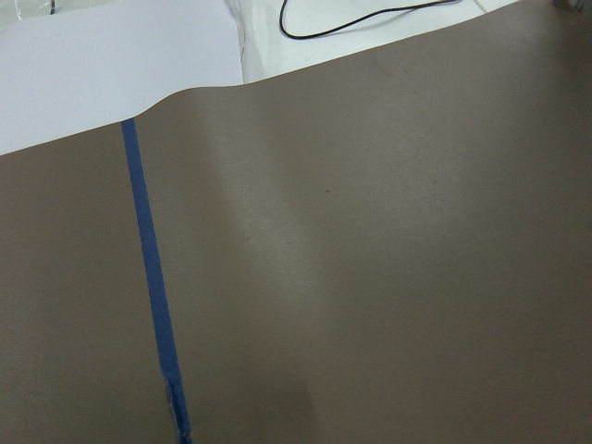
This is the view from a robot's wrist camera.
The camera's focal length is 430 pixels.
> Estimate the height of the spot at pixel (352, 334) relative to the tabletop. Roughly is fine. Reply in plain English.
Relative to the tabletop, the height of the spot at pixel (352, 334) is 0 cm.
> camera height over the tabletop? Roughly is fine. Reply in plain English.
The lens's height over the tabletop is 24 cm.
